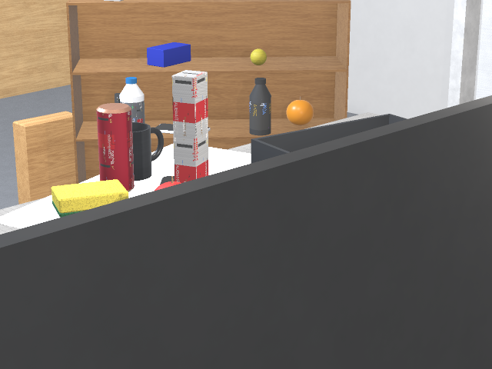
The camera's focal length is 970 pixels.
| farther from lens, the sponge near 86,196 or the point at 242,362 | The sponge near 86,196. |
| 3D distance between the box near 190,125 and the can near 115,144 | 0.14 meters. |
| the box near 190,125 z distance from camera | 1.41 meters. |
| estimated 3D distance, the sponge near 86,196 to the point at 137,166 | 0.17 meters. |
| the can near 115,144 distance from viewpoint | 1.48 meters. |
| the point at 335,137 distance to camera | 1.74 meters. |
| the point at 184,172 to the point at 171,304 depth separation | 0.73 meters. |
